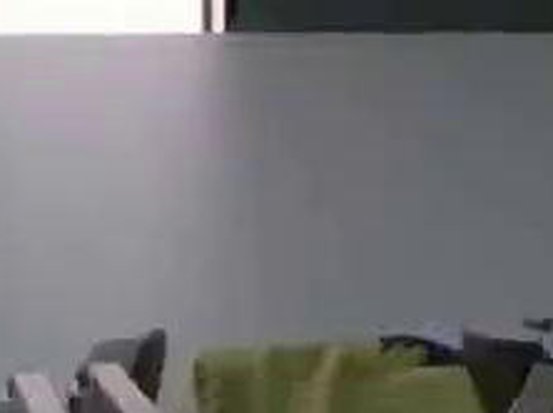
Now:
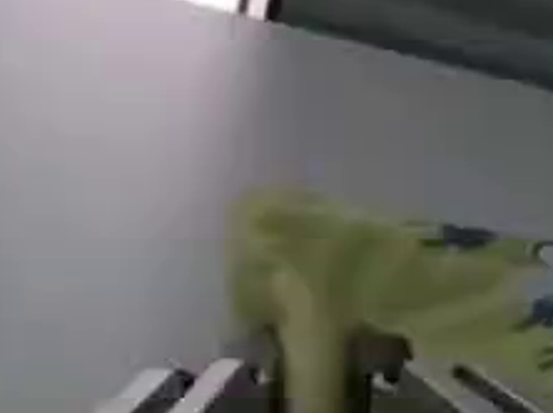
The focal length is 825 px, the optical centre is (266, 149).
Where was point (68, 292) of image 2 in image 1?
[80, 384]
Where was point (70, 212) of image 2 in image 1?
[70, 302]
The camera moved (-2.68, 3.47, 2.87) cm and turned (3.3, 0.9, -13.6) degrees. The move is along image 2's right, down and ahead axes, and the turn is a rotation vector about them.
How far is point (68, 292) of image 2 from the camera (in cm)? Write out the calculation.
In image 1: (80, 384)
Lens distortion: small
Corrected for the turn = (80, 384) rotated by (-3.3, -0.9, 13.6) degrees = (6, 384)
Parallax in y = 384 - 292 = 92 px
Pixels from centre = 384 - 149 = 235 px
Depth = (focal length × move down - pixels from centre × move ahead) / parallax = (825 × 3.47 - 235 × 2.87) / 92 = (2862.75 - 674.45) / 92 = 2188.3 / 92 = 23.8 cm
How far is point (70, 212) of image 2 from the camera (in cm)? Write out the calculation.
In image 1: (70, 302)
Lens distortion: small
Corrected for the turn = (70, 302) rotated by (-3.3, -0.9, 13.6) degrees = (18, 299)
Parallax in y = 299 - 212 = 87 px
Pixels from centre = 299 - 149 = 150 px
Depth = (focal length × move down - pixels from centre × move ahead) / parallax = (825 × 3.47 - 150 × 2.87) / 87 = (2862.75 - 430.5) / 87 = 2432.25 / 87 = 28.0 cm
